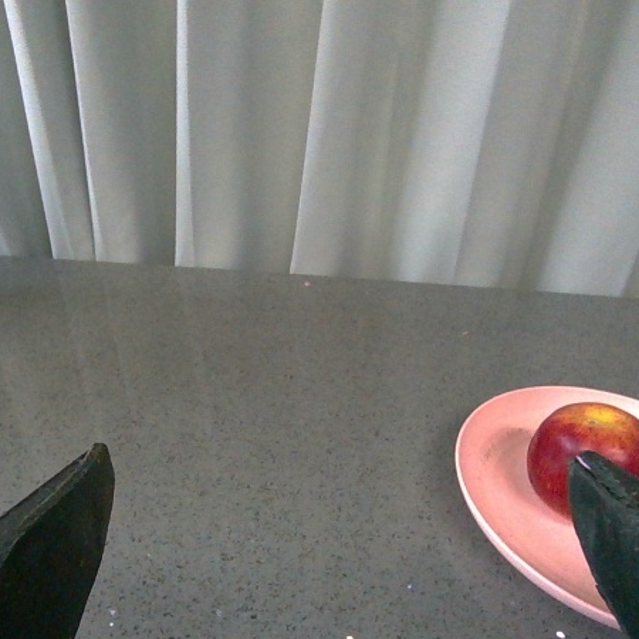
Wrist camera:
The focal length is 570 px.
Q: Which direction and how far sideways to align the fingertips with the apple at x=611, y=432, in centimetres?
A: right: 20.3
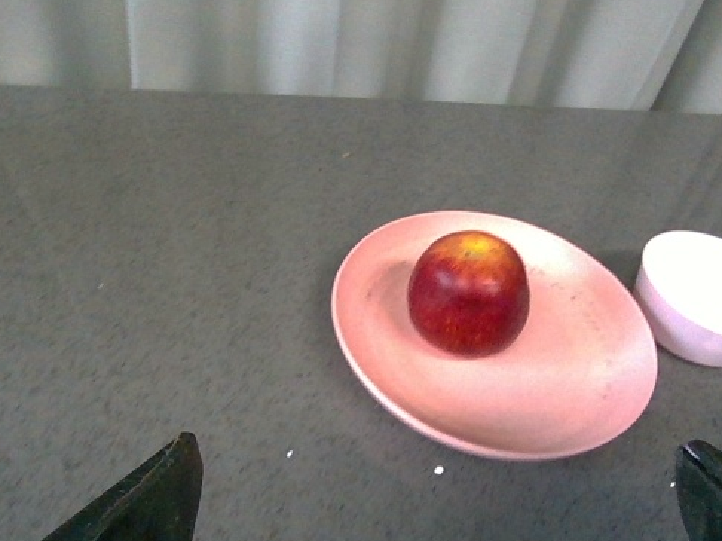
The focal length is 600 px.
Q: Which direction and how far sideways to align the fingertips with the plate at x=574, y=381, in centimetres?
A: right: 12.1
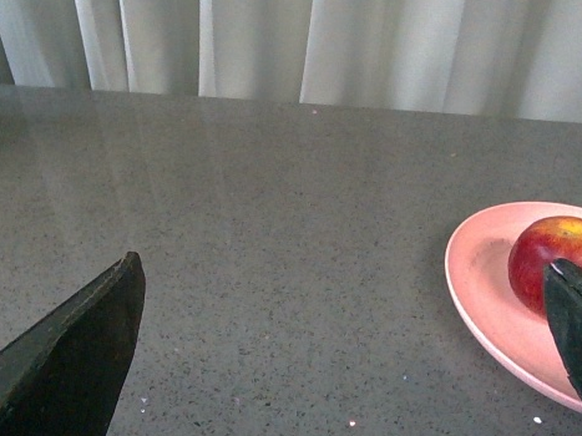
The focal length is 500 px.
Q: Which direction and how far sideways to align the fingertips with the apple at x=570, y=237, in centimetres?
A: right: 19.8
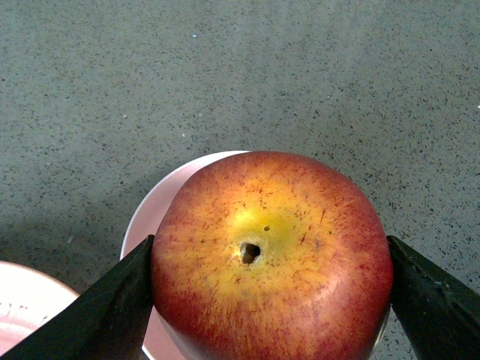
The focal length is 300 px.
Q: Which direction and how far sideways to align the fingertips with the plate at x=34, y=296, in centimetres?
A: left: 11.2
